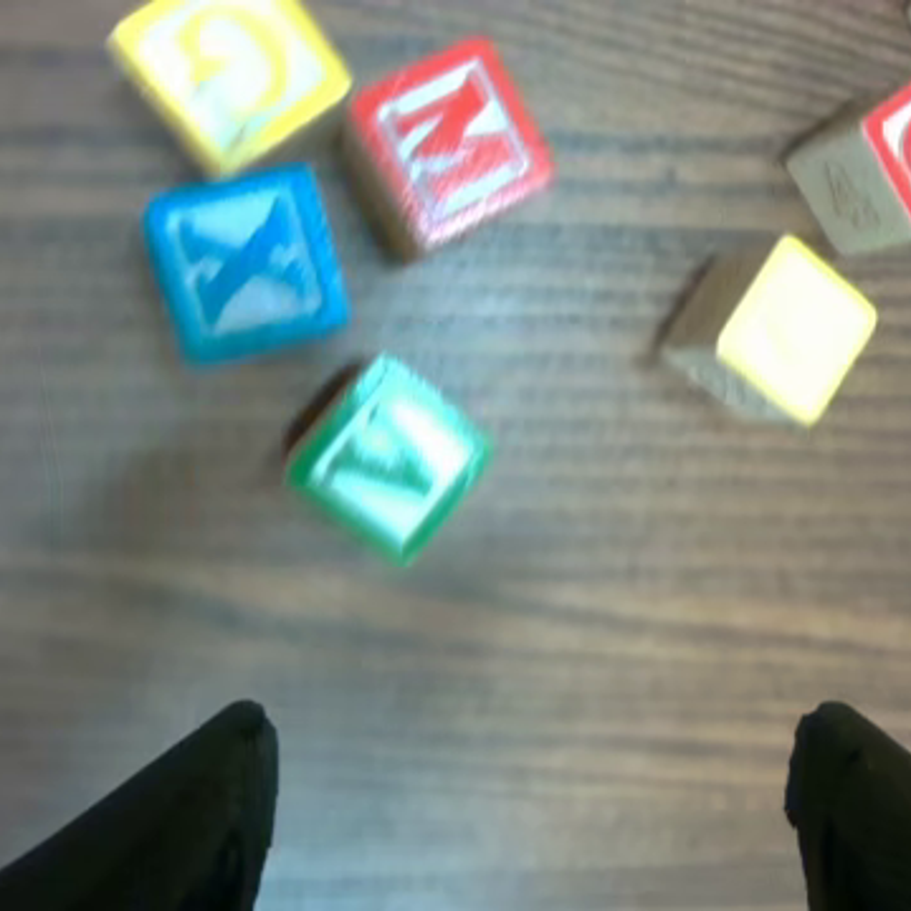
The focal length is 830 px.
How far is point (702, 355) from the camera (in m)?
0.180
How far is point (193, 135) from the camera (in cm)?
14.1
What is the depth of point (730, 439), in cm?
20.8
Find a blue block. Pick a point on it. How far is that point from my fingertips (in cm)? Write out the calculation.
Where the fingertips would meet: at (518, 748), depth ~ 9.5 cm
Blue block: at (239, 236), depth ~ 14.5 cm
Ahead = object depth - fingertip depth = 14.5 - 9.5 = 5.0 cm
Right of the fingertips ~ -5.0 cm
Down from the fingertips ~ -7.3 cm
Distance = sqrt(ahead**2 + right**2 + down**2) = sqrt(5.0**2 + (-5.0)**2 + (-7.3)**2) = 10.2 cm
